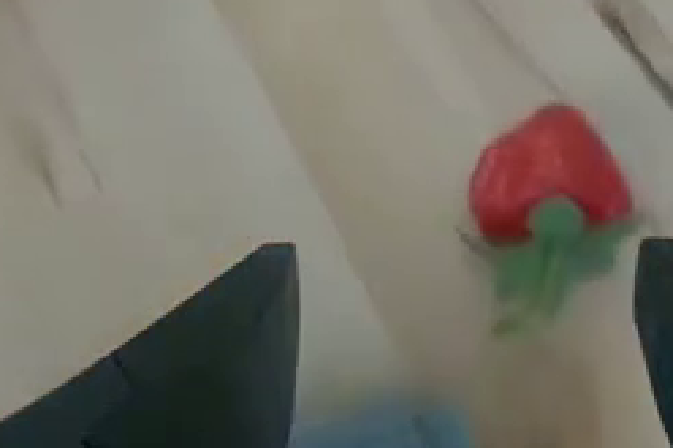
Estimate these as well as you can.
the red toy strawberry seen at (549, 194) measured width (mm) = 31
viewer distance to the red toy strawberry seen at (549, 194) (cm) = 17
